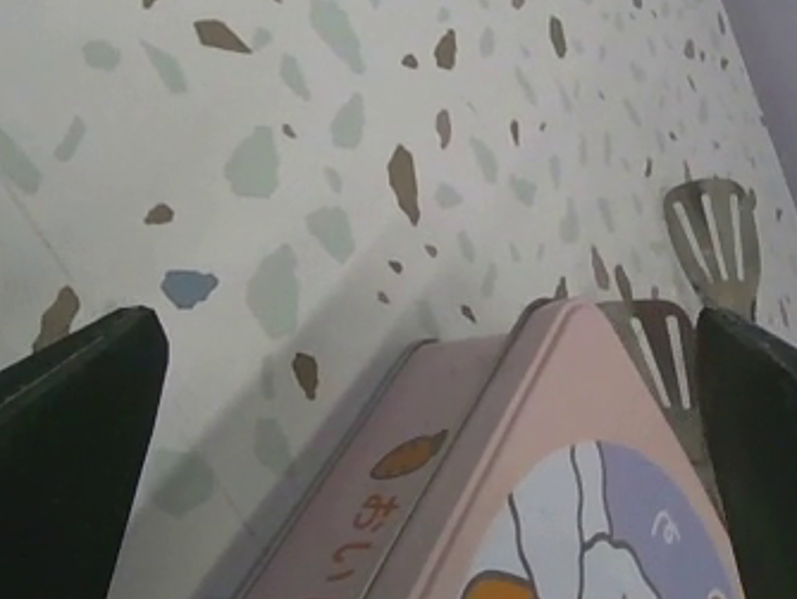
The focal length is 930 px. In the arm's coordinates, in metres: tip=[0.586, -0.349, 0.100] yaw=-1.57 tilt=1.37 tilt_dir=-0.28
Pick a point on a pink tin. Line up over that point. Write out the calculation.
Pink tin: at (504, 562)
Spot straight below the gripper: (111, 375)
Gap right in the image ≈ 0.062 m
Gap up in the image ≈ -0.036 m
Image right, in the arm's axes = (cos(yaw), sin(yaw)) = (cos(-1.57), sin(-1.57)) = (0.001, -1.000)
Image up, in the arm's axes = (-sin(yaw), cos(yaw)) = (1.000, 0.001)
Move = gap right · image right + gap up · image up = 0.062 · (0.001, -1.000) + (-0.036) · (1.000, 0.001) = (-0.036, -0.062) m
Goal = tip + move = (0.586, -0.349) + (-0.036, -0.062) = (0.550, -0.411) m
Distance to move = √((-0.036)² + (-0.062)²) = 0.072 m
Already lined up (within 0.02 m)? 0.072 ≥ 0.02, so no
